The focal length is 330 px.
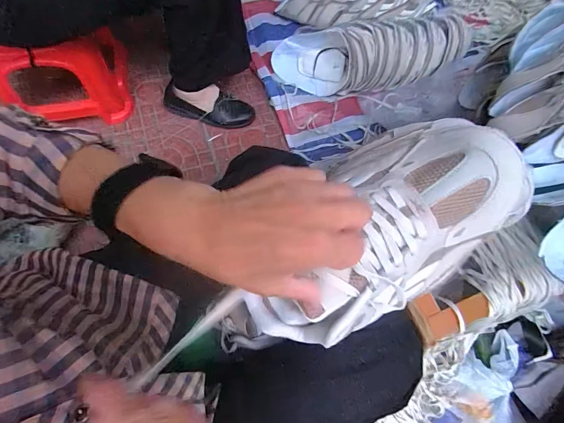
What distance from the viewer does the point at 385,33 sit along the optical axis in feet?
2.93

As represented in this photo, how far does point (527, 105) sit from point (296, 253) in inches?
15.66

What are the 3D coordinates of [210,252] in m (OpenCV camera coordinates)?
(-0.043, 0.024, 0.196)

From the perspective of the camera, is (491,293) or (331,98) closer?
(491,293)

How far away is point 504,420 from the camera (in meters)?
0.70

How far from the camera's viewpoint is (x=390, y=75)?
961 mm

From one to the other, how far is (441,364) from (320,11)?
1033 millimetres

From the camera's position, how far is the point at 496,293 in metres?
0.50

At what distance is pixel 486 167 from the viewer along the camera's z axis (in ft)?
0.87

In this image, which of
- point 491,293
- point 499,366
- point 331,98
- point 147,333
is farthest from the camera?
point 331,98

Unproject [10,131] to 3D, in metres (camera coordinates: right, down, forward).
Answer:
(-0.182, -0.054, 0.218)

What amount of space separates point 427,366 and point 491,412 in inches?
6.14

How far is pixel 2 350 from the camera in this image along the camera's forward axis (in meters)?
0.20

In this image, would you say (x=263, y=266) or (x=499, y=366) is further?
(x=499, y=366)

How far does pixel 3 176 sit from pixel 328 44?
92.0 centimetres

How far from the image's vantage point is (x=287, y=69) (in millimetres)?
1022

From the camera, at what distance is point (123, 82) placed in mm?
838

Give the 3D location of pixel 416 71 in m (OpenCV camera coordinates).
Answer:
(0.397, -0.411, 0.970)

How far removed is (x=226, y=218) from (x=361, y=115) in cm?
88.7

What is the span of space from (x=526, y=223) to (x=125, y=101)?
941 mm

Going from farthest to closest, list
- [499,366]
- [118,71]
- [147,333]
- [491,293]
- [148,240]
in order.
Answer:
[118,71], [499,366], [491,293], [147,333], [148,240]

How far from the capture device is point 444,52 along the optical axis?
3.109 feet
